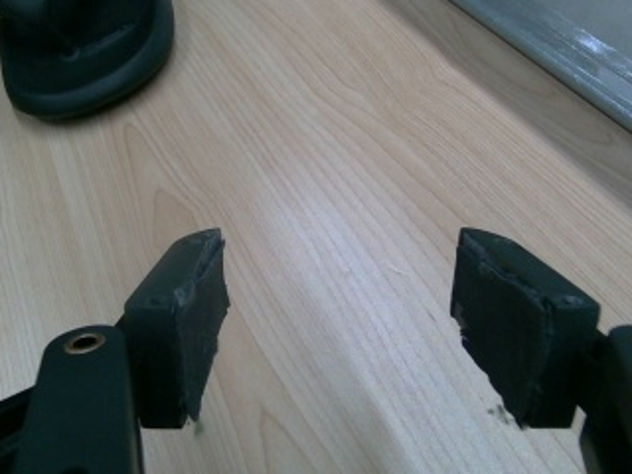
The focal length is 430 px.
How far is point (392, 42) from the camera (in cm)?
28.2
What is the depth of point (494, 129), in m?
0.238
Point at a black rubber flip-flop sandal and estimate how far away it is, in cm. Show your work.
Position in the image: (83, 46)
Edge pixels: (0, 59), (164, 59)
Size in pixels = 164 - 0 = 164 px
Actual size: about 10.2 cm
Depth = focal length * actual size / size in pixels = 430 * 10.2 / 164 = 26.7 cm
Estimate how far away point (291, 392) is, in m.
0.173
